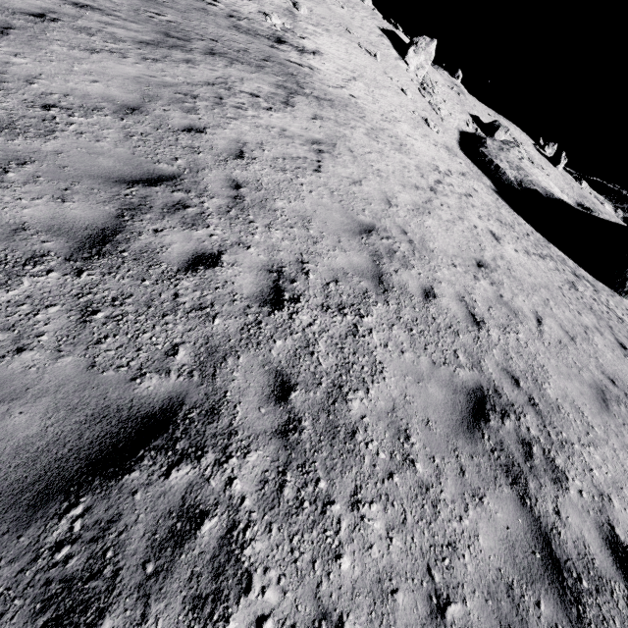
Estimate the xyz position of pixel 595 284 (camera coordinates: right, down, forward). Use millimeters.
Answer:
(20200, -2150, 22562)

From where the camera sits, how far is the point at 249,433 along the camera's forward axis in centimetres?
274

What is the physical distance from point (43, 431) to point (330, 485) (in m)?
2.19

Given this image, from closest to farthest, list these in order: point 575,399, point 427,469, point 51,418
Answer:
point 51,418 → point 427,469 → point 575,399

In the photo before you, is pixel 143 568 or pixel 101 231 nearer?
pixel 143 568

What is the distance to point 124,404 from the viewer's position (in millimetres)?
2539

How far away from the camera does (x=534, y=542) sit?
309 centimetres

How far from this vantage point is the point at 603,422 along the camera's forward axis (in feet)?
18.0

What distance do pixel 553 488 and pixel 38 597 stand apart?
4.82 m

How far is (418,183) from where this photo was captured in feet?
39.2

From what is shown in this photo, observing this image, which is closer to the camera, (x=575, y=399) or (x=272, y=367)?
(x=272, y=367)

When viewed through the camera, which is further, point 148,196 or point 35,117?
point 35,117

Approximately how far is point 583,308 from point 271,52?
17157mm

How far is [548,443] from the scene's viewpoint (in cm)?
432

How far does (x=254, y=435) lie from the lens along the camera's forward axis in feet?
8.99

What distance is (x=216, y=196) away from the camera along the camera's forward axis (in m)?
5.22

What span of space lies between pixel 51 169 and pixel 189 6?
582 inches

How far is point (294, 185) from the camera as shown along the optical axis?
675 cm

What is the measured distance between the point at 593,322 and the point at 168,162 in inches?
536

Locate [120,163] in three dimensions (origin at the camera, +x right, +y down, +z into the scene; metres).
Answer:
(-3.00, -2.33, 4.86)

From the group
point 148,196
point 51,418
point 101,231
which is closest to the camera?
point 51,418

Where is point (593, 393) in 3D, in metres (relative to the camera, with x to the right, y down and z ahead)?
(5.49, 1.57, 6.18)

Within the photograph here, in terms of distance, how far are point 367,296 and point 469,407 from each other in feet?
6.98
